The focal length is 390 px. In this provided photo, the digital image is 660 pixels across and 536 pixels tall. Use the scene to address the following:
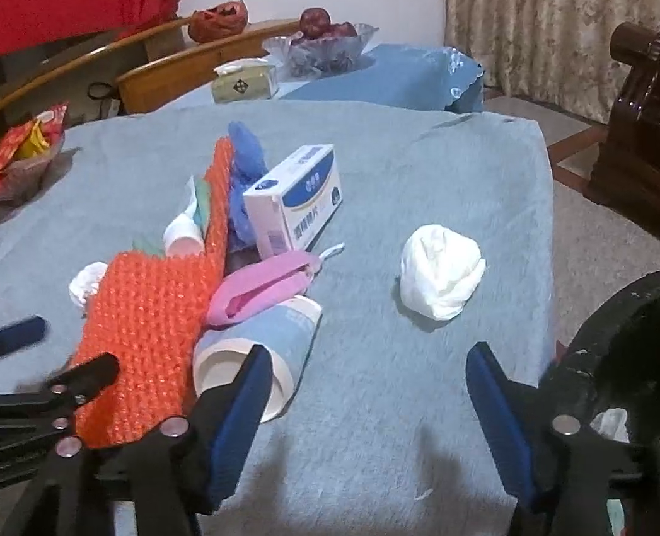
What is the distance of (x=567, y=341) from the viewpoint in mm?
745

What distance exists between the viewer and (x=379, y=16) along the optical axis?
1.92 m

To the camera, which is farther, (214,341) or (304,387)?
(304,387)

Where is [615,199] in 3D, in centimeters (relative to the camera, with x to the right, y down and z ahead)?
(96.8, -22.5, 104.5)

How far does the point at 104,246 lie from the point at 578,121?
2.16 m

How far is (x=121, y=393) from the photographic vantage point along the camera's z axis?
0.603 ft

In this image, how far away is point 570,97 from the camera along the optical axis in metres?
1.70

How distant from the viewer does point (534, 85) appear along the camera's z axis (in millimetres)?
1851

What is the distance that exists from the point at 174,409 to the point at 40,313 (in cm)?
24.3

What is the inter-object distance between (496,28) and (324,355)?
95.45 inches

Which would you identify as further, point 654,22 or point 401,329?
point 654,22

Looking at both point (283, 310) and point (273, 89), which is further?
point (273, 89)

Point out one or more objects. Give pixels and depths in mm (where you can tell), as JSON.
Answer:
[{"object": "fruit bowl", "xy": [318, 41], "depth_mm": 695}, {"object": "tissue box", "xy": [243, 82], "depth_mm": 655}, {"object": "orange foam net", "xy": [148, 325]}, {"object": "pink wrapper", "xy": [261, 287], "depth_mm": 237}, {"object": "snack bowl", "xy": [22, 167]}, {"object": "grey-blue tablecloth", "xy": [381, 451], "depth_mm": 176}]

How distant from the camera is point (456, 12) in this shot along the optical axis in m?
2.04

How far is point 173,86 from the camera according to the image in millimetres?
1238

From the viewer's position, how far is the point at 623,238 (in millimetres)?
945

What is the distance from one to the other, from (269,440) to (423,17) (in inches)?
102.66

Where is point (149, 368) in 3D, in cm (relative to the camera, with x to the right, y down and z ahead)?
(-10.1, 5.6, 19.5)
